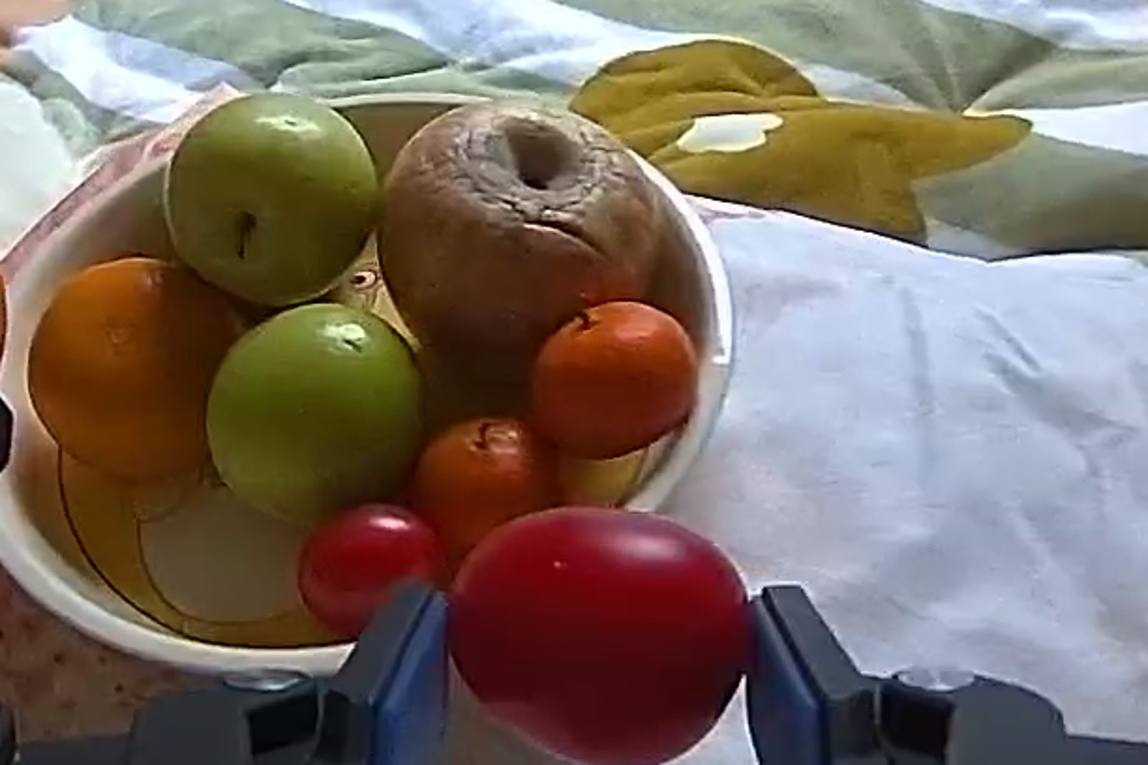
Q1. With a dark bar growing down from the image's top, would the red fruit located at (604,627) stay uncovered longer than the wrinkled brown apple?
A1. yes

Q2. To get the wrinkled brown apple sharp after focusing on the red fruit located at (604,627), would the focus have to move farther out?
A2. yes

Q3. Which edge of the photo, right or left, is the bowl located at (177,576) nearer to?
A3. left

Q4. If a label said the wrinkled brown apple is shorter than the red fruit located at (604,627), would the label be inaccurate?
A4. yes

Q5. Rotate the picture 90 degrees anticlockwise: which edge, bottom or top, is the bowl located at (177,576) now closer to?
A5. bottom

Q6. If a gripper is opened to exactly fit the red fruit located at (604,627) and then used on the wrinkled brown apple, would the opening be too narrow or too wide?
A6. too narrow

